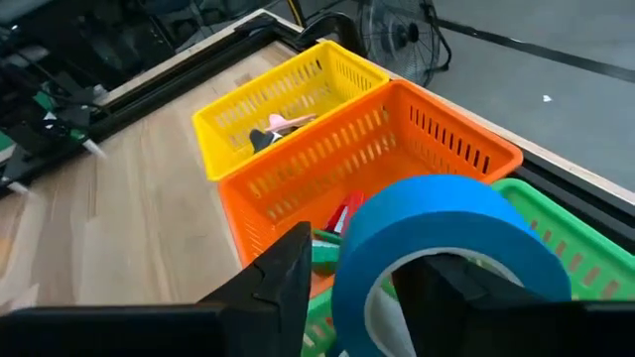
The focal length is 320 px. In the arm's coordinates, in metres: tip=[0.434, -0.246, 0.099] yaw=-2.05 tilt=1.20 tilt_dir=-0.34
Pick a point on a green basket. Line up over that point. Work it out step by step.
Green basket: pixel (570, 247)
Going straight down, the gripper lands at: (403, 338)
Gap right in the image ~ 0.080 m
Gap up in the image ~ 0.012 m
Image right, in the arm's axes = (cos(yaw), sin(yaw)) = (cos(-2.05), sin(-2.05)) = (-0.461, -0.887)
Image up, in the arm's axes = (-sin(yaw), cos(yaw)) = (0.887, -0.461)
Move = gap right * image right + gap up * image up = 0.080 * (-0.461, -0.887) + 0.012 * (0.887, -0.461) = (-0.026, -0.076) m
Target = tip + move = (0.434, -0.246) + (-0.026, -0.076) = (0.408, -0.322) m
Distance to move = sqrt((-0.026)**2 + (-0.076)**2) = 0.080 m
Lined up already (within 0.02 m)? 0.080 >= 0.02, so no
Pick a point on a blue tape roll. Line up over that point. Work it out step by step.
Blue tape roll: pixel (447, 238)
Going straight down, the gripper lands at: (403, 338)
Gap right in the image ~ 0.025 m
Gap up in the image ~ -0.023 m (measured in the arm's xy plane; from this camera angle, the point appears above the landing spot)
Image right, in the arm's axes = (cos(yaw), sin(yaw)) = (cos(-2.05), sin(-2.05)) = (-0.461, -0.887)
Image up, in the arm's axes = (-sin(yaw), cos(yaw)) = (0.887, -0.461)
Move = gap right * image right + gap up * image up = 0.025 * (-0.461, -0.887) + (-0.023) * (0.887, -0.461) = (-0.032, -0.012) m
Target = tip + move = (0.434, -0.246) + (-0.032, -0.012) = (0.402, -0.258) m
Distance to move = sqrt((-0.032)**2 + (-0.012)**2) = 0.034 m
Lined up already (within 0.02 m)? 0.034 >= 0.02, so no
